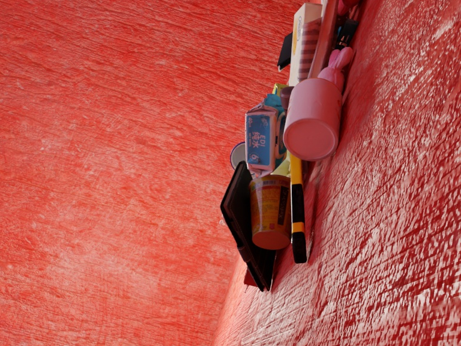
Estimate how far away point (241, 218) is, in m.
1.052
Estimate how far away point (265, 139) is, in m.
0.971
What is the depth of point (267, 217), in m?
0.962
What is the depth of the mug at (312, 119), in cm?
82.4
